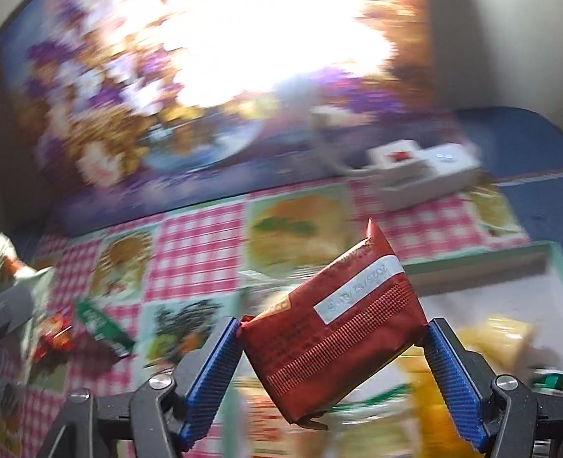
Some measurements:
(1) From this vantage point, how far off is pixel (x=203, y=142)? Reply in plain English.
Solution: The estimated depth of pixel (x=203, y=142) from the camera is 350 mm.
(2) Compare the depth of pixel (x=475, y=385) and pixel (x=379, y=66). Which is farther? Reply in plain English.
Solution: Comparing pixel (x=475, y=385) with pixel (x=379, y=66), the object at greater depth is pixel (x=379, y=66).
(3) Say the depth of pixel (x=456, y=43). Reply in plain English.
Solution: Relative to the camera, pixel (x=456, y=43) sits at a depth of 322 mm.
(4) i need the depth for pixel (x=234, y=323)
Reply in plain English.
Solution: By my estimate, pixel (x=234, y=323) is 110 mm from the camera.
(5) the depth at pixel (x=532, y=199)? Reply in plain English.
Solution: The camera depth at pixel (x=532, y=199) is 255 mm.
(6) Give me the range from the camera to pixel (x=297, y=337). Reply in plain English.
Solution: The z-distance from the camera to pixel (x=297, y=337) is 100 mm.
